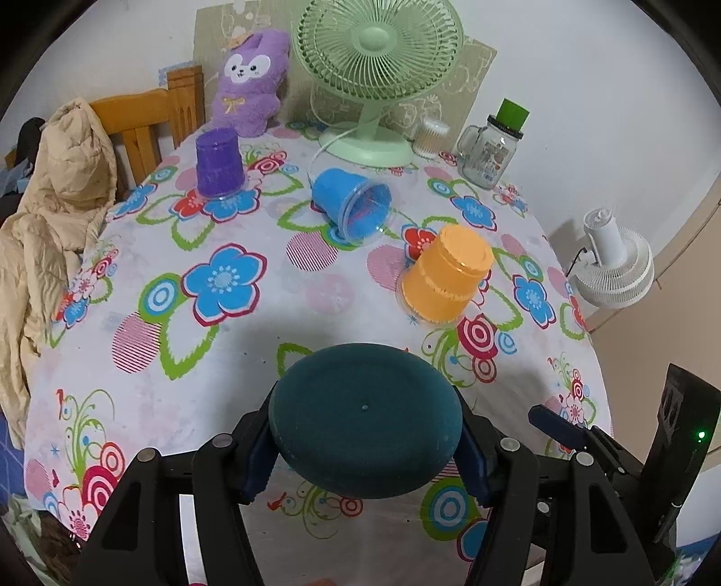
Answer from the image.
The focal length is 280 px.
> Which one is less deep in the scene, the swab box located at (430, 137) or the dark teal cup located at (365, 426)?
Closer: the dark teal cup
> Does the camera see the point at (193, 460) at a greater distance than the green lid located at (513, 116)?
Nope
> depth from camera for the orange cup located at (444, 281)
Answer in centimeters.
That's 22.1cm.
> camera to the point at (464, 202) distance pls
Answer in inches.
Roughly 16.1in.
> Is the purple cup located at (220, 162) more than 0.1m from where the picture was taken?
Yep
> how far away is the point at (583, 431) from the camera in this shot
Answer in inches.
6.1in or so.
